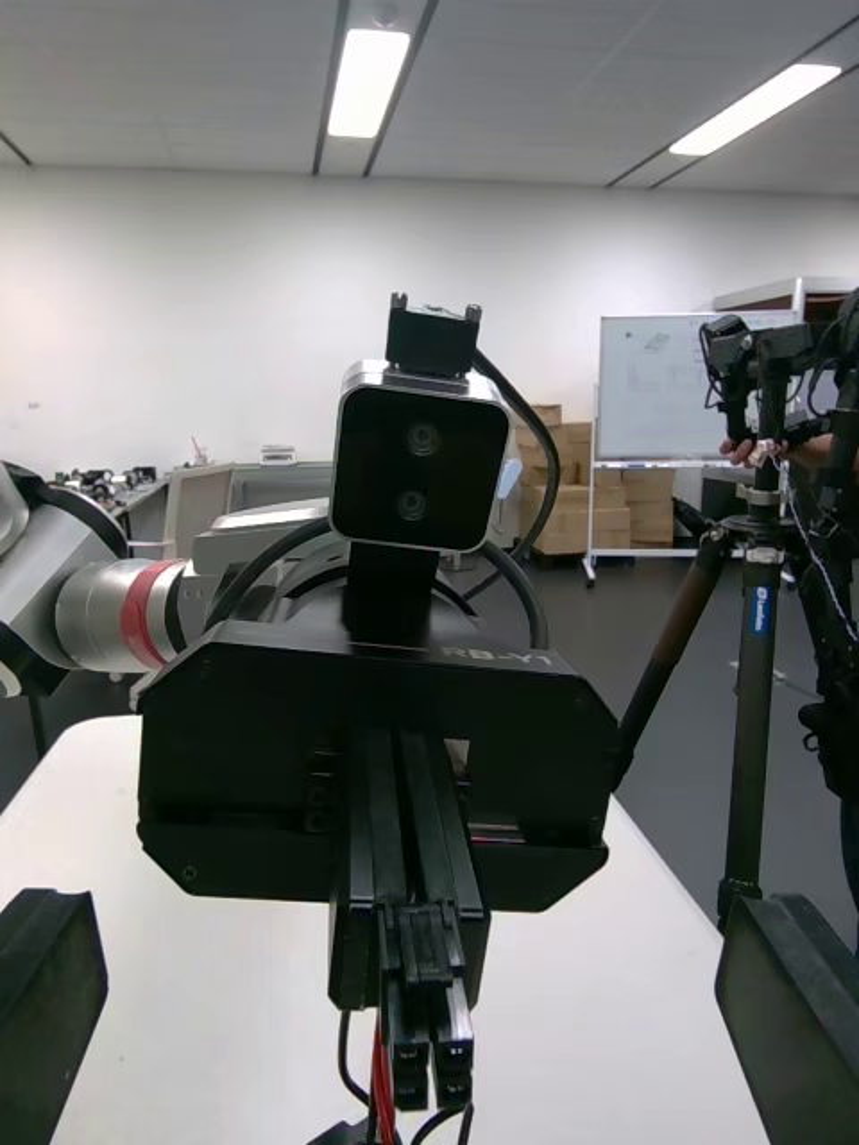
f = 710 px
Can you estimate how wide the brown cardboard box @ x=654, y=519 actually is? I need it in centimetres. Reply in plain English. roughly 29.2 centimetres
